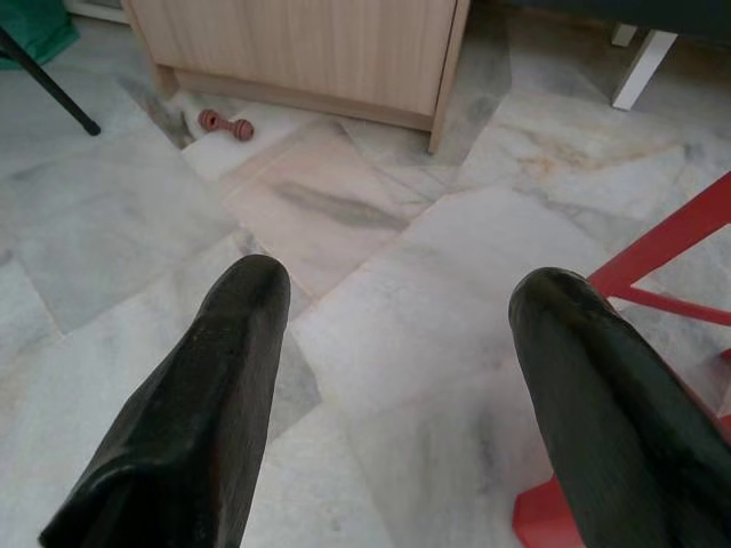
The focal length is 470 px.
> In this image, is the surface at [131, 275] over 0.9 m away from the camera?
Nope
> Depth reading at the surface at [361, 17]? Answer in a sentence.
That's 0.691 m.
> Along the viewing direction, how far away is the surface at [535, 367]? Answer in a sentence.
That's 0.094 m.
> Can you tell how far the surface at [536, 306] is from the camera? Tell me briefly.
Approximately 0.094 m.
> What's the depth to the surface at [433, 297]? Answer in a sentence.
I'd say 0.740 m.
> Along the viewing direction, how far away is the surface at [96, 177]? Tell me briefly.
Approximately 0.838 m.
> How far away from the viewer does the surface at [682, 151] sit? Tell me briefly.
About 0.937 m.
